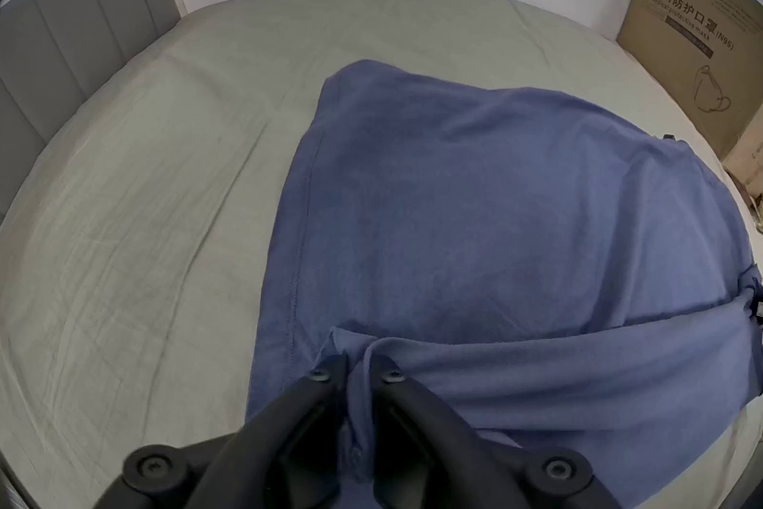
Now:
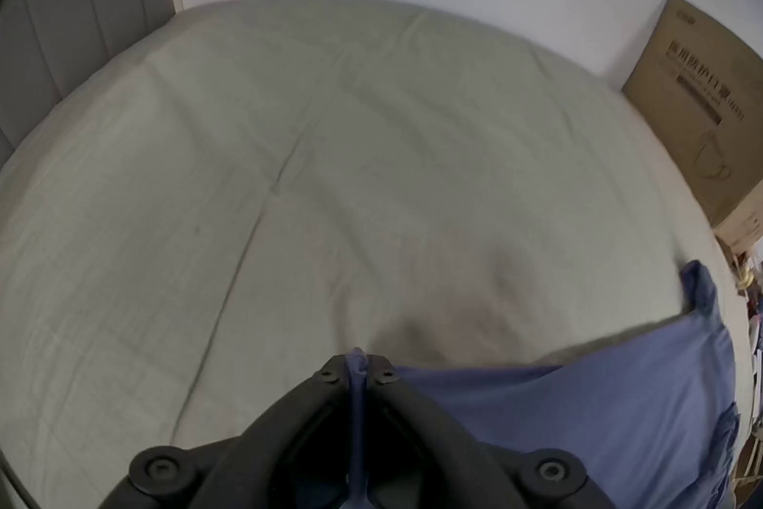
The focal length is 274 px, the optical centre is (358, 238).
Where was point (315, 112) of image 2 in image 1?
[309, 61]
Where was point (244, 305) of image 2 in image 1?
[254, 176]
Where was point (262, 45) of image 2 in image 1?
[264, 26]
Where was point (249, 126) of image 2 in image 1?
[258, 76]
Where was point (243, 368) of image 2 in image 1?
[250, 216]
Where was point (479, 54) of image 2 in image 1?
[456, 11]
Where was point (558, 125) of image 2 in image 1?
[530, 56]
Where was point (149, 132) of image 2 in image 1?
[177, 95]
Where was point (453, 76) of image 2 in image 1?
[428, 27]
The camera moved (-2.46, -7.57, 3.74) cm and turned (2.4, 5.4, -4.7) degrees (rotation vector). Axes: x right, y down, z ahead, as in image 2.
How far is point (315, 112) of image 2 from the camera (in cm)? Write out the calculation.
In image 1: (309, 61)
Lens distortion: too large to triangulate
Depth ≈ 21.5 cm
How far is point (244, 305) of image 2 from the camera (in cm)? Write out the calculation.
In image 1: (254, 176)
Lens distortion: too large to triangulate
Depth ≈ 13.1 cm
